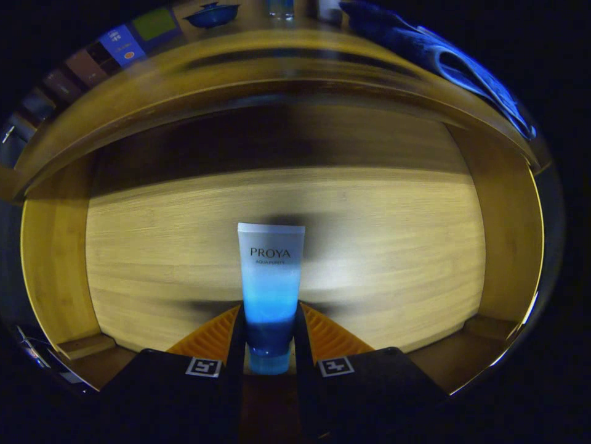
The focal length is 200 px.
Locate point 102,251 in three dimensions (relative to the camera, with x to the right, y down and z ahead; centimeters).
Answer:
(-15.8, 2.6, 10.8)

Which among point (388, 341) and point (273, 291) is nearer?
point (273, 291)

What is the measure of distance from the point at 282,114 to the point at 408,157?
0.089 metres

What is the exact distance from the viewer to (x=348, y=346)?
7.5 centimetres

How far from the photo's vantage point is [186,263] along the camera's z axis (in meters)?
0.115

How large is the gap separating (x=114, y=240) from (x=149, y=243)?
39mm

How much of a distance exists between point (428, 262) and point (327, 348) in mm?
106

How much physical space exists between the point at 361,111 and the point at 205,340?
0.178 meters

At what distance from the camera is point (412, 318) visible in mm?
133

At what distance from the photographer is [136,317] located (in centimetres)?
11.6

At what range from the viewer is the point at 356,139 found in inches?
4.46

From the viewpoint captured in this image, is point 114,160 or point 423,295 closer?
point 114,160

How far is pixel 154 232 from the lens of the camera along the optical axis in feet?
0.363

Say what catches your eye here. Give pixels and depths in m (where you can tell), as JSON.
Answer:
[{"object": "glass", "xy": [281, 7]}, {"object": "white-to-blue cosmetic tube", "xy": [269, 277], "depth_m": 0.096}, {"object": "blue lidded bowl", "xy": [212, 15]}, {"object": "open wooden drawer", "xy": [182, 259], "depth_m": 0.114}, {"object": "blue folded cloth", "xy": [447, 61]}]

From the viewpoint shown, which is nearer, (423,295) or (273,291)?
(273,291)

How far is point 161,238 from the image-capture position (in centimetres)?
11.2

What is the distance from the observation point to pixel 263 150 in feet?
0.359

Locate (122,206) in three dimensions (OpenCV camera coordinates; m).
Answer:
(-0.124, -0.015, 0.106)
